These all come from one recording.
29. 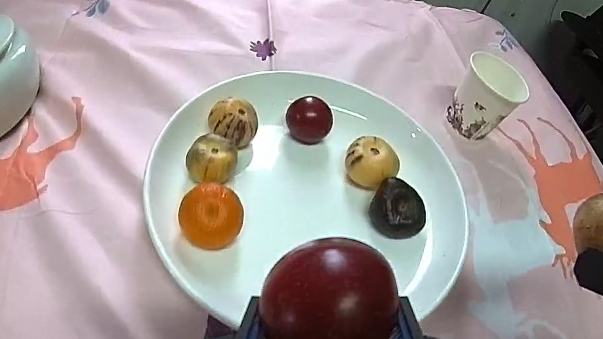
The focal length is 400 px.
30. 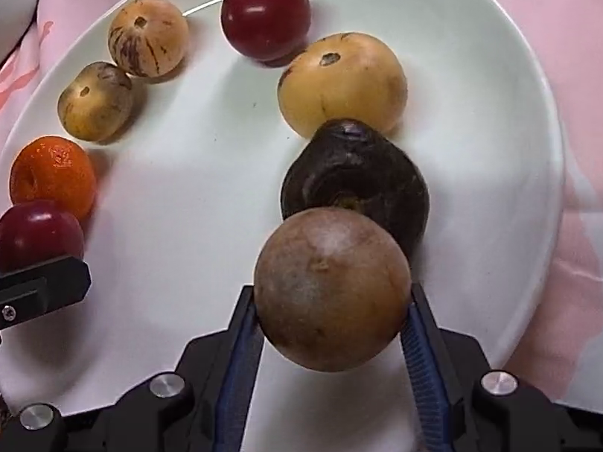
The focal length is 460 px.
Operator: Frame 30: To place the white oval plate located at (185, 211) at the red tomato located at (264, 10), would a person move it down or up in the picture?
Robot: Up
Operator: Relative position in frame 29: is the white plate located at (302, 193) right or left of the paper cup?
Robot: Left
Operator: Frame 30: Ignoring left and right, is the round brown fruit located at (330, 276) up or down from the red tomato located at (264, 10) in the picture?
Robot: Down
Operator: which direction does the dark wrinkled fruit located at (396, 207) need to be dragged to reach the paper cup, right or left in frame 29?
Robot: Right
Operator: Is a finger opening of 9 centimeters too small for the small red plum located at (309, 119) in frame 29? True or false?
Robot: False
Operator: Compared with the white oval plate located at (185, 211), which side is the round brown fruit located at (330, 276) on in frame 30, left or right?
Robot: Right
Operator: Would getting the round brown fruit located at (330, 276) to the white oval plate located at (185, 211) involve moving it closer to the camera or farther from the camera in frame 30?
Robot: Farther
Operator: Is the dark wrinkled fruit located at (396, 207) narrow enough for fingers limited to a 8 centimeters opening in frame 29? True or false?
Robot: True
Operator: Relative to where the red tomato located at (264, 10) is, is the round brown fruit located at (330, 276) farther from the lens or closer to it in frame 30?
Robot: Closer
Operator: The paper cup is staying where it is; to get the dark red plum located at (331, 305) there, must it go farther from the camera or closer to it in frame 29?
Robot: Farther
